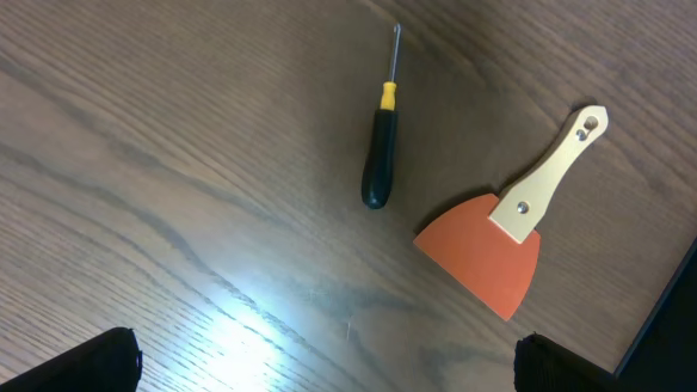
What's the remaining forward stroke to the beige handle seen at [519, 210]? A rough figure will do. 205 mm
Which way must you shift to be aligned with the beige handle: left or right? right
What's the camera's distance to the blade? A rough figure will do. 302 mm
quick check: the orange scraper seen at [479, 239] left or right of the tool tip right
So if I just push forward from here, do I pass within 30 mm of the yellow-collared screwdriver? no
Is the gripper more to the left than the blade is? yes
